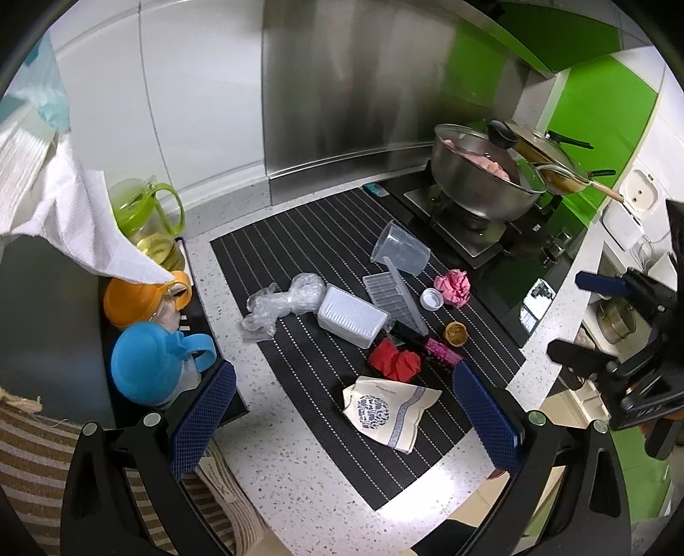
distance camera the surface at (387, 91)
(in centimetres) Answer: Roughly 38.4 centimetres
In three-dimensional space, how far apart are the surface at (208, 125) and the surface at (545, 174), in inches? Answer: Roughly 29.1 inches
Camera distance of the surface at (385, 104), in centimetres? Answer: Roughly 40.7 centimetres
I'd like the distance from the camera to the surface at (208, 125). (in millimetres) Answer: Roughly 275 millimetres
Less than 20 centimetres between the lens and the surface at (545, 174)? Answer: Nope
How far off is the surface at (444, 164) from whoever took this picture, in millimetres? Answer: Roughly 366 millimetres
